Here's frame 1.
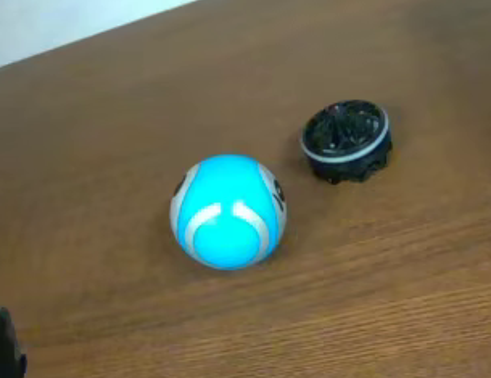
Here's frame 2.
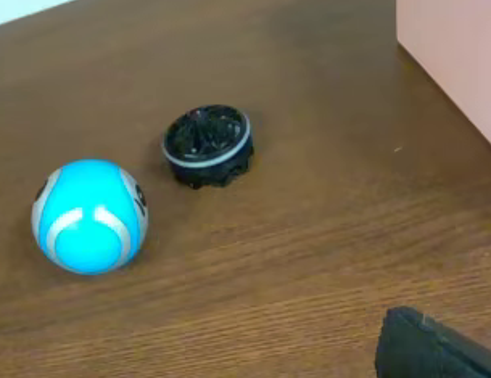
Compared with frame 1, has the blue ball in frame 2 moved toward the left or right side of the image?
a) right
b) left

b) left

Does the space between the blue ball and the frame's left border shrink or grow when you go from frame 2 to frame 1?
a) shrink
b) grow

b) grow

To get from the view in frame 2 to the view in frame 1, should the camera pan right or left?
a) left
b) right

a) left

